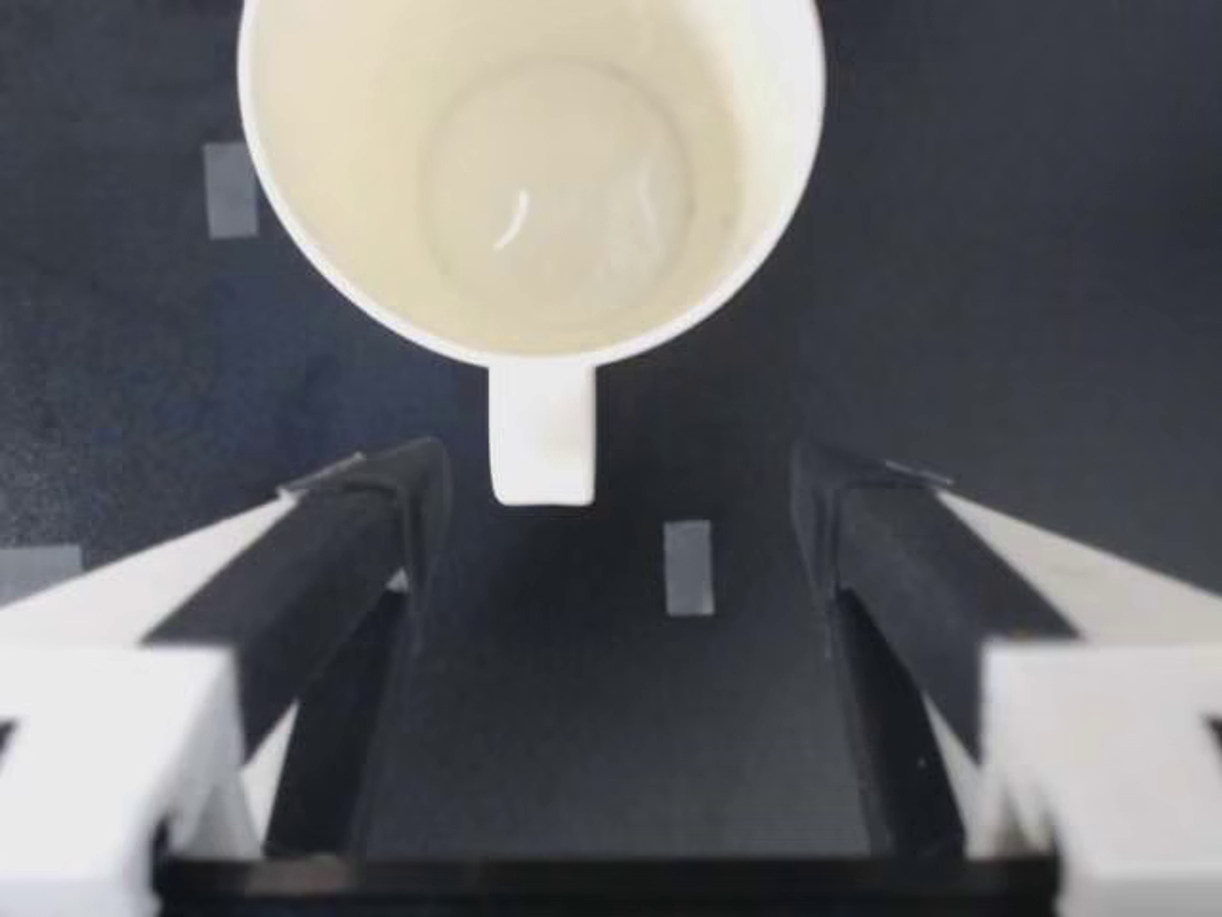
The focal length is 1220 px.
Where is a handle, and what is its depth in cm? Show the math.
Location: (541, 400)
Edges: (489, 432), (594, 432)
Apparent size = 594 − 489 = 105 px
Real size ≈ 1.6 cm
Distance = focal length × real size ÷ apparent size = 1220 × 1.6 ÷ 105 = 18.6 cm
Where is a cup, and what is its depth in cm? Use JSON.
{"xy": [541, 186], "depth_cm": 24.8}
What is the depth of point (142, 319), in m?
0.251
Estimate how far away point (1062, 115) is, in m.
0.252
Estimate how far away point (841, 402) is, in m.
0.253
